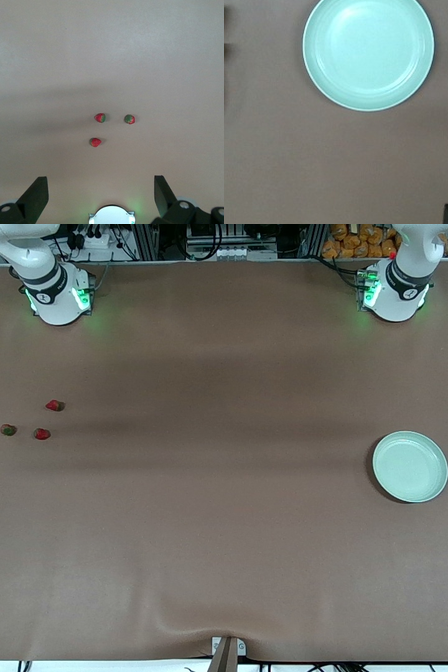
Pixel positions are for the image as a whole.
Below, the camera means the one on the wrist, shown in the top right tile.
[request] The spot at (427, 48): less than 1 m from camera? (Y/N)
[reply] Y
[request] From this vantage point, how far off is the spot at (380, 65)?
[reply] approx. 60.7 cm
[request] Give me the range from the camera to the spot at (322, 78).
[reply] approx. 61.2 cm
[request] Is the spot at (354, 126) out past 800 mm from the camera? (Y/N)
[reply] N
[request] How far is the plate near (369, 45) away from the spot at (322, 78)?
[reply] approx. 9.0 cm
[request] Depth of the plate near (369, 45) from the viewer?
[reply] approx. 60.1 cm
